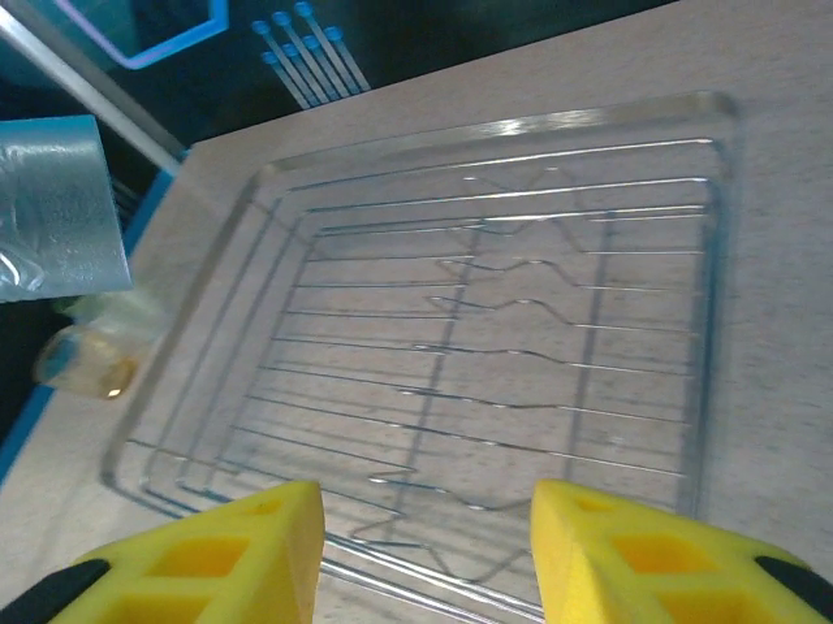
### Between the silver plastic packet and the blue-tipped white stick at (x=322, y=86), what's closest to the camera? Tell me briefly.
the silver plastic packet

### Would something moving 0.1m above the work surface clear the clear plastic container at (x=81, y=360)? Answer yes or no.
Yes

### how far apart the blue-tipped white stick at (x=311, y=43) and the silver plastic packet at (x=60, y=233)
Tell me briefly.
Around 0.544m, point to point.

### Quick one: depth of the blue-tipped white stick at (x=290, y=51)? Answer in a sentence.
It's about 0.671m away.

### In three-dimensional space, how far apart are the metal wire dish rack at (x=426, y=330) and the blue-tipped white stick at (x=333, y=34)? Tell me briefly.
Straight line: 0.426m.

